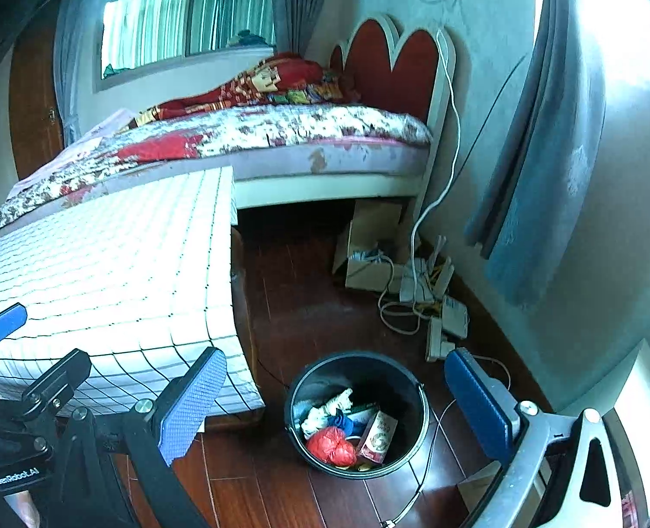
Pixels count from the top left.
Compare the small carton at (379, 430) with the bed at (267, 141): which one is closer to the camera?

Weighing the small carton at (379, 430) against the bed at (267, 141) for camera distance, the nearer is the small carton.

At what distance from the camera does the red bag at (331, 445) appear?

The camera sees the red bag at (331, 445) at a depth of 40.4 cm.

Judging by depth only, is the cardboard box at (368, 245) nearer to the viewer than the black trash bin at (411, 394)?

No

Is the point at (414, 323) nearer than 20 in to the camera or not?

No

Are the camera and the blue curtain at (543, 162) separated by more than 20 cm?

Yes

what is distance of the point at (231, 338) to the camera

The point at (231, 338) sits 27.3 cm from the camera.

